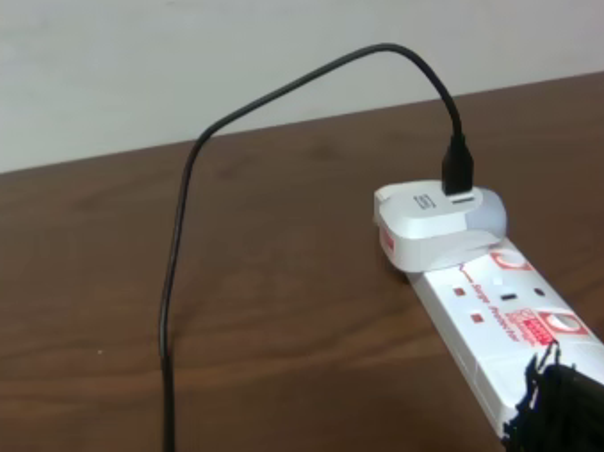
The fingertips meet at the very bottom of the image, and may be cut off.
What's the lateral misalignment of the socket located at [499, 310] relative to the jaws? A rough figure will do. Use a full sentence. The TCP must translate sideways to align with the socket located at [499, 310], by 14 cm to the right.
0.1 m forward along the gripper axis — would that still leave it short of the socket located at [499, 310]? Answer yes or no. yes
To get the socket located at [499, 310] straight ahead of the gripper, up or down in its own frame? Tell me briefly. Shift down.
